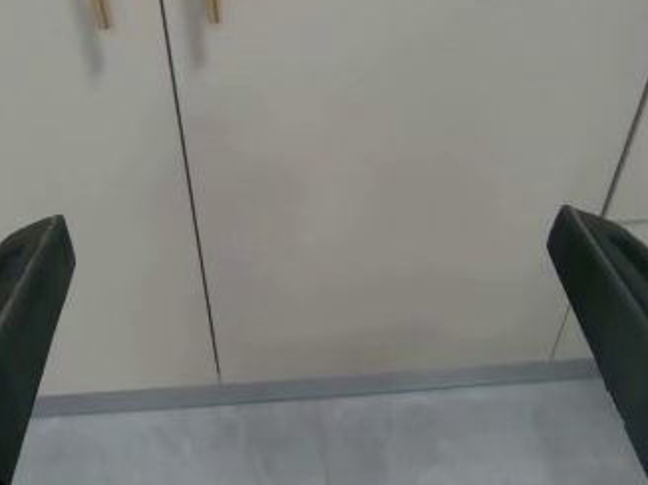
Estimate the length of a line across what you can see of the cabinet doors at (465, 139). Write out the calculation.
Physical size ≈ 38.8 cm
Edge pixels: (187, 139), (623, 139)
Apparent size = 623 - 187 = 436 px
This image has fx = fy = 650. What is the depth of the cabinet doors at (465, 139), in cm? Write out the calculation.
Depth = focal length * physical size / apparent size = 650 * 38.8 / 436 = 57.8 cm
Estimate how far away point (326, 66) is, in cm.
51.5
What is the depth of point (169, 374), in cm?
74.4
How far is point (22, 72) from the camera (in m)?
0.499
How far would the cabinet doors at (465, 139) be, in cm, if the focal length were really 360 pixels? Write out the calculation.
Depth = focal length * physical size / apparent size = 360 * 38.8 / 436 = 32.0 cm
